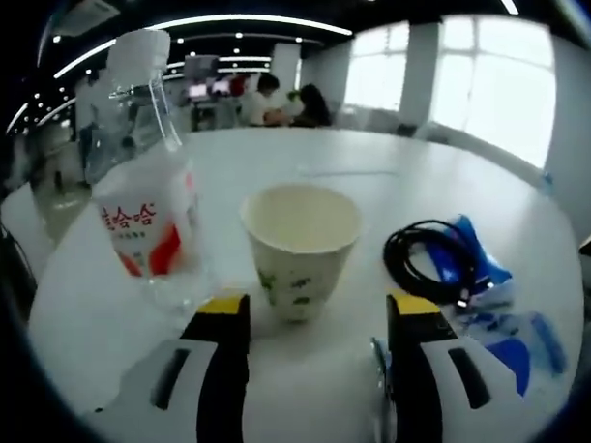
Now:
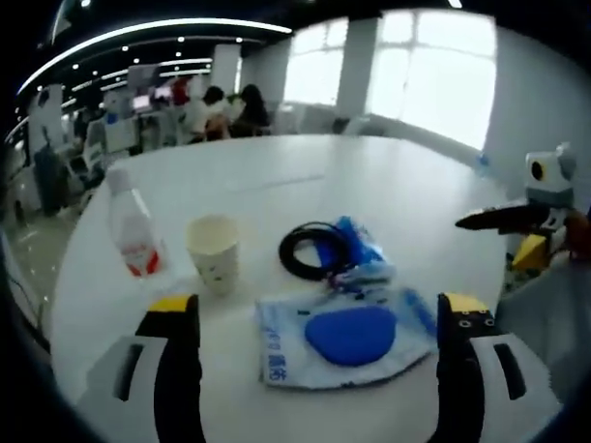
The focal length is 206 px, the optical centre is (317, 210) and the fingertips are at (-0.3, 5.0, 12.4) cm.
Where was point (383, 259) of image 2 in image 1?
[511, 276]
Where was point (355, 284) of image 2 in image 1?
[486, 309]
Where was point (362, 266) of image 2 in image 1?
[497, 285]
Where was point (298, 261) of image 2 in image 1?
[417, 271]
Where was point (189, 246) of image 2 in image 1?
[253, 229]
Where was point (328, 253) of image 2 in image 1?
[449, 264]
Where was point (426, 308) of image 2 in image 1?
[556, 340]
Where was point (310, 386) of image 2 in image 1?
out of view
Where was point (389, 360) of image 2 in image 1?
out of view
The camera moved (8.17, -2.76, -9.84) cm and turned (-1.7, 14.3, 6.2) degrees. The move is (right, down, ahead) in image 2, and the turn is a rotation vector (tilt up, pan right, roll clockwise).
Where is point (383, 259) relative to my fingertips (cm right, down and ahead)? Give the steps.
Match in image 1: (511, 276)
Lens distortion: too large to triangulate
Estimated depth ≈ 31.5 cm
Right of the camera ≈ 10.8 cm
Down from the camera ≈ 8.0 cm
Offset = (right, down, depth) − fingertips = (10.8, 8.0, 31.5) − (-0.3, 5.0, 12.4) = (11.1, 3.0, 19.1) cm
Would the fingertips close on that exact spot? no
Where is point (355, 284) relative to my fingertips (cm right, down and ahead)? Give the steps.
Match in image 1: (486, 309)
Lens distortion: too large to triangulate
Estimated depth ≈ 26.5 cm
Right of the camera ≈ 5.2 cm
Down from the camera ≈ 10.2 cm
Offset = (right, down, depth) − fingertips = (5.2, 10.2, 26.5) − (-0.3, 5.0, 12.4) = (5.5, 5.2, 14.1) cm
Would the fingertips close on that exact spot? no
